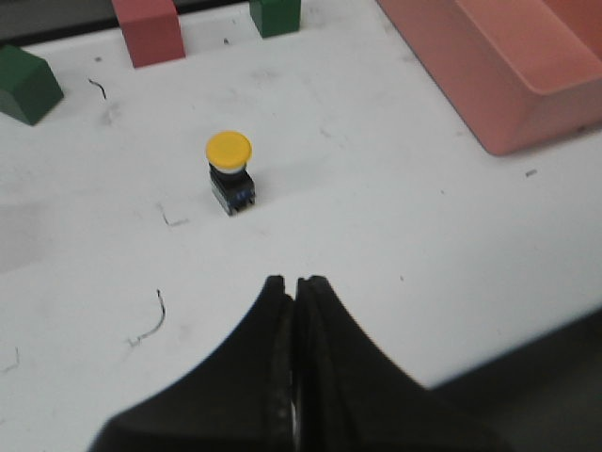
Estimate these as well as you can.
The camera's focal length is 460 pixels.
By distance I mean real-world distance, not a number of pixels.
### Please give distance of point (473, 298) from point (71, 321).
About 33.5 cm.

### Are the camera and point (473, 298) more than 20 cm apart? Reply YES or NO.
YES

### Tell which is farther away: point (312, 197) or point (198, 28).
Point (198, 28) is deeper.

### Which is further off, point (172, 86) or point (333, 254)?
Point (172, 86) sits farther back.

